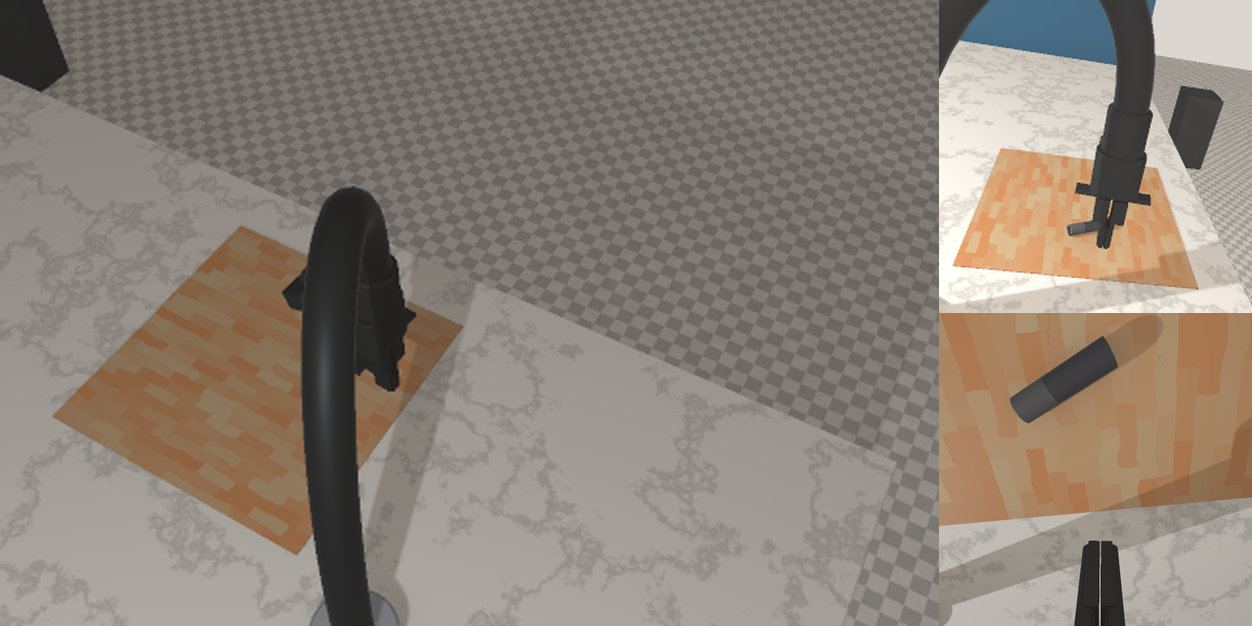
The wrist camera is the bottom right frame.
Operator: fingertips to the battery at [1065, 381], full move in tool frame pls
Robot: left: 0.8 inches, up: 3.5 inches, forward: 1.6 inches
